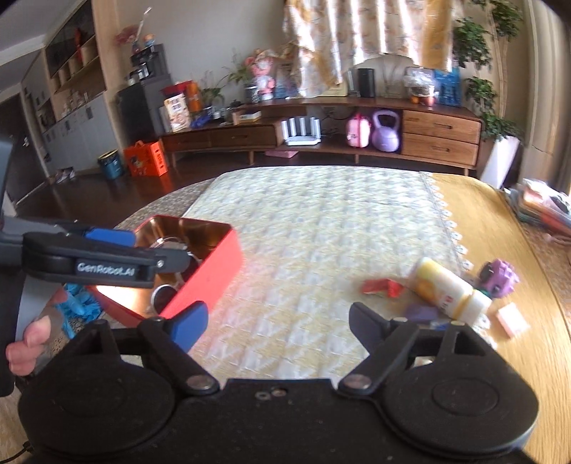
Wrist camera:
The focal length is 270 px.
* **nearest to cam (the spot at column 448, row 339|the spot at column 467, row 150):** the spot at column 448, row 339
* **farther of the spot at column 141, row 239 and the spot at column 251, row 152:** the spot at column 251, row 152
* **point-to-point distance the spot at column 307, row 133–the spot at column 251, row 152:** 45 centimeters
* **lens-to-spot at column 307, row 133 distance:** 183 centimeters
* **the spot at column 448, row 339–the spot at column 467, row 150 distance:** 172 centimeters
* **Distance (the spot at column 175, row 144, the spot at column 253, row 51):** 104 centimeters
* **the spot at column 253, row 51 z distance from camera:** 166 centimeters
